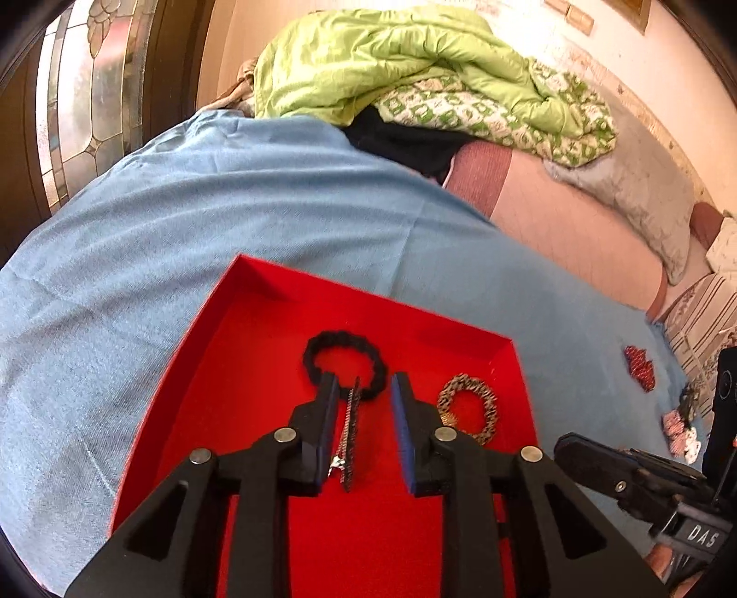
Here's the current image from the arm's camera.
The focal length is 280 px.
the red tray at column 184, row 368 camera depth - 133 millimeters
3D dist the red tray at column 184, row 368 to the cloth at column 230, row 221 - 170 millimeters
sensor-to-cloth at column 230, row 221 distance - 249 millimeters
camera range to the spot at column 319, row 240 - 277 millimeters
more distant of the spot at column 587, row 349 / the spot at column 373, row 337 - the spot at column 587, row 349
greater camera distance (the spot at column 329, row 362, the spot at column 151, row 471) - the spot at column 329, row 362
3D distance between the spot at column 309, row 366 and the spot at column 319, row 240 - 146 millimeters
